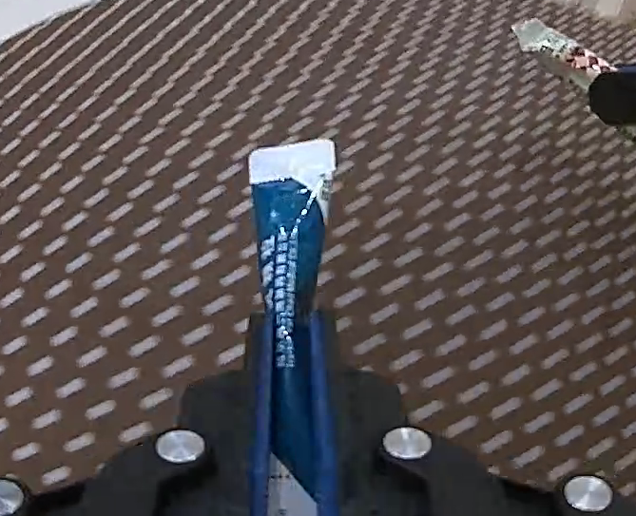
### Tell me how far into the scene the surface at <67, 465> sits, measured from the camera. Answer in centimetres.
14.3

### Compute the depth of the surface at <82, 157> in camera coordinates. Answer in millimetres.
204

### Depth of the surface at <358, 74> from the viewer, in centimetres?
24.4

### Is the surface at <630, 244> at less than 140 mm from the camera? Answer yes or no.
no

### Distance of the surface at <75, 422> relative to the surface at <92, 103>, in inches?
5.2

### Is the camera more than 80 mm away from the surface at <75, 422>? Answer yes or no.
yes

